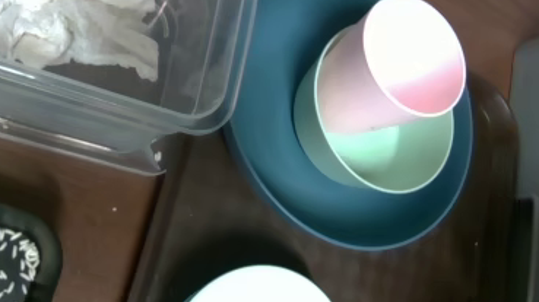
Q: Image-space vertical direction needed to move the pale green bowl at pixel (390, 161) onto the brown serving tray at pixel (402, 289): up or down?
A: Down.
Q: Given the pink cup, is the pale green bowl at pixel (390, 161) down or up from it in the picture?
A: Down.
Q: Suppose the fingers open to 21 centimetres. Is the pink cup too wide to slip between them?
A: Nope.
